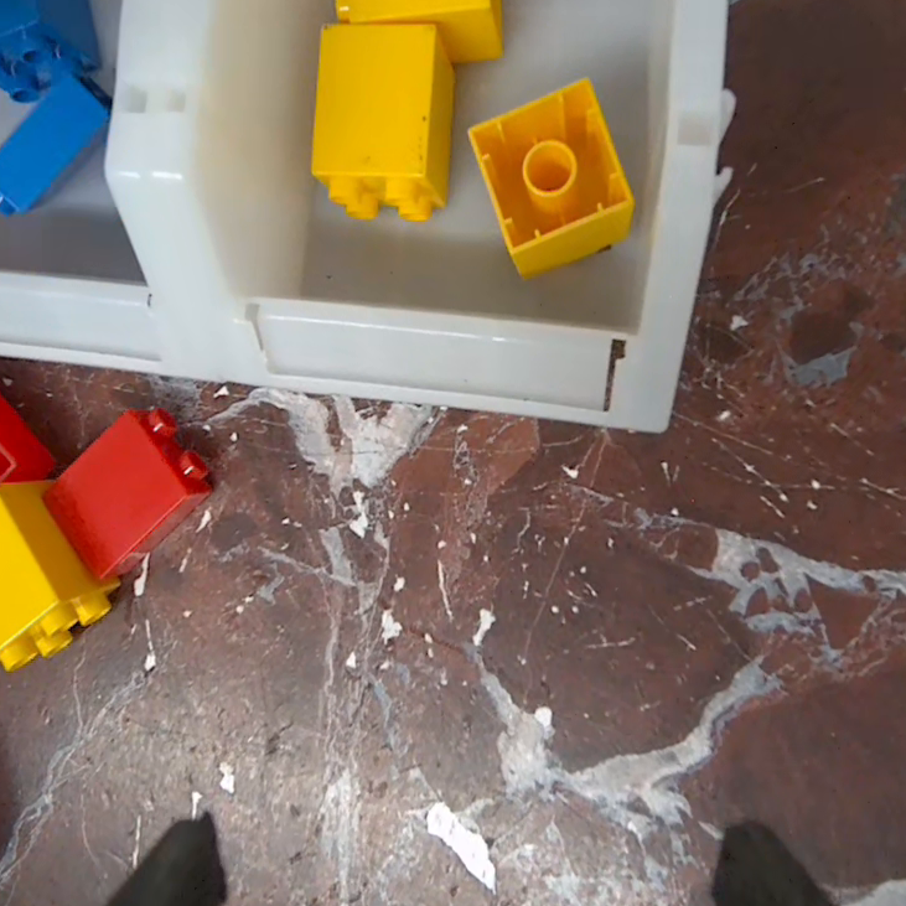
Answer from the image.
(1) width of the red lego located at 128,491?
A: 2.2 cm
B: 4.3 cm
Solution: B: 4.3 cm
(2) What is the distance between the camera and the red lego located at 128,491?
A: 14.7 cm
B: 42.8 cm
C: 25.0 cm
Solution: C: 25.0 cm
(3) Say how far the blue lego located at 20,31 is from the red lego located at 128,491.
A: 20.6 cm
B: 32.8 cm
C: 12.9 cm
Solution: C: 12.9 cm
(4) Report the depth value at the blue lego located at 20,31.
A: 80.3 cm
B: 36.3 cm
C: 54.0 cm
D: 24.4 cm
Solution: D: 24.4 cm
